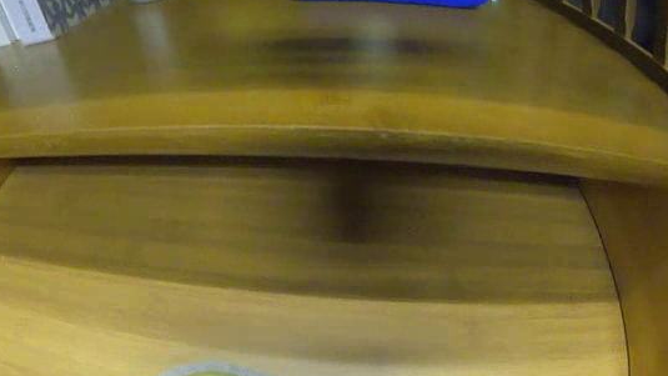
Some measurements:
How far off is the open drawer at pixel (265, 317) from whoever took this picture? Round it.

20cm

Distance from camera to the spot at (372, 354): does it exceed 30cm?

Nope

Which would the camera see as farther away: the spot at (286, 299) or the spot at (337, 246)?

The spot at (337, 246)

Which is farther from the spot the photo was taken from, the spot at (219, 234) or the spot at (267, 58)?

The spot at (219, 234)

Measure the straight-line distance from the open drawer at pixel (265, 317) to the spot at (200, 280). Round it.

5cm

